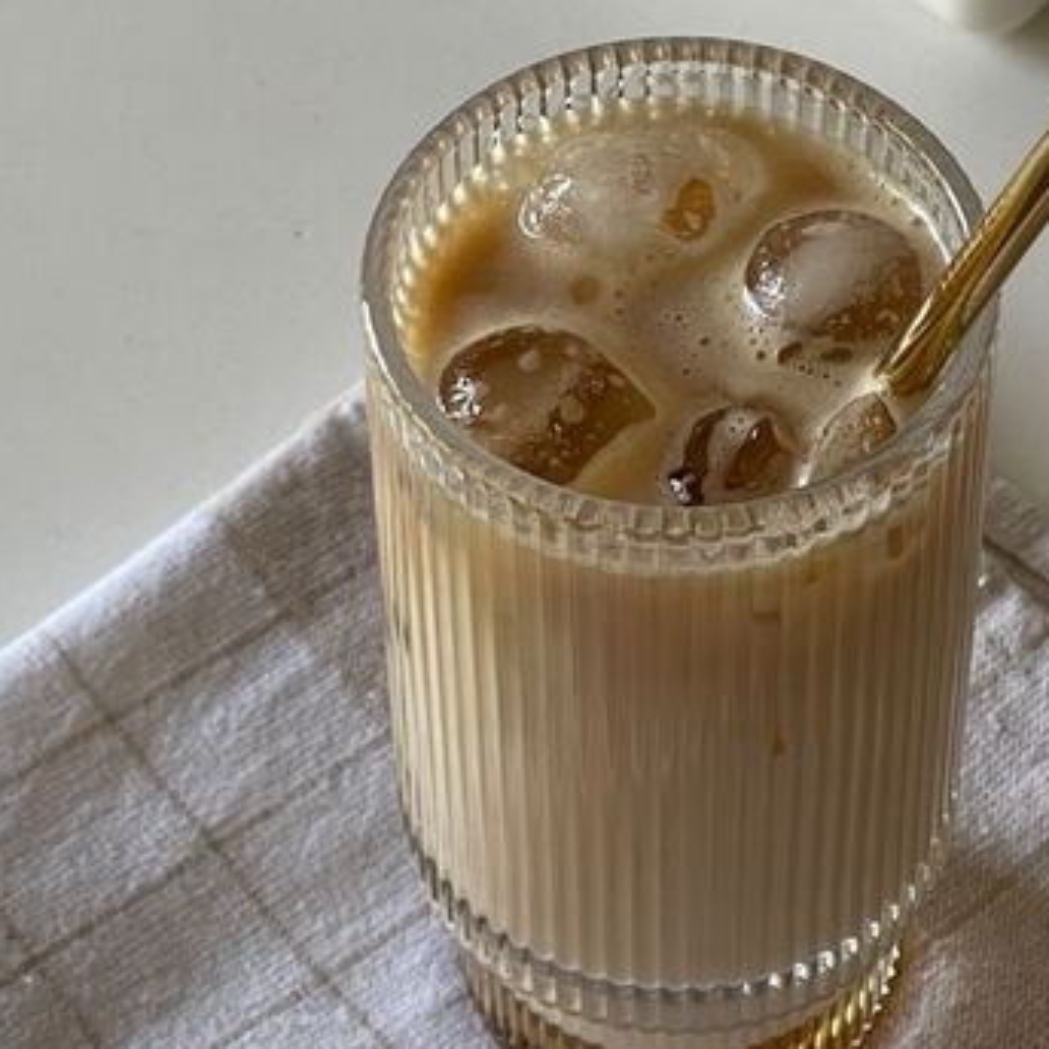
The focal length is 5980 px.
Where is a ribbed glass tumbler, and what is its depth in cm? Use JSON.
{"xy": [675, 663], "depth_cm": 77.5}
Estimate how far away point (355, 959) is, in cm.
87.1
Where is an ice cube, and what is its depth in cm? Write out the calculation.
Location: (641, 187)
Endpoints: (519, 214), (760, 166)
Apparent span = √((760 - 519)² + (214 - 166)²) = 246 px
Real span ≈ 3.3 cm
Depth = focal length · real span / apparent span = 5980 · 3.3 / 246 = 80.2 cm
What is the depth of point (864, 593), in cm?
77.8
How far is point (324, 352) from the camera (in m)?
0.95
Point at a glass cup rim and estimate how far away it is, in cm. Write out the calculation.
Location: (623, 510)
Endpoints: (361, 272), (983, 364)
Apparent span = √((983 - 361)² + (364 - 272)²) = 629 px
Real span ≈ 8.0 cm
Depth = focal length · real span / apparent span = 5980 · 8.0 / 629 = 76.1 cm
